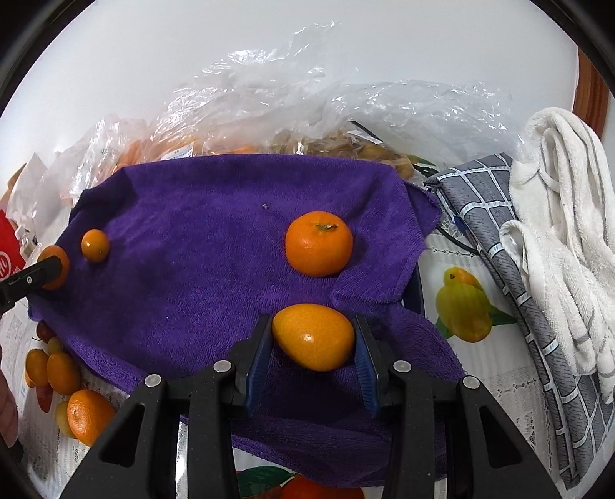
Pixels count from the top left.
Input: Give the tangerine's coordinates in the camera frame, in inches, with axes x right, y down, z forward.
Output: [0.1, -0.4, 5.2]
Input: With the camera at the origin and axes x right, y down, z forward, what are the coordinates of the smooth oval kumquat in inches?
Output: [0.0, 1.3, 3.9]
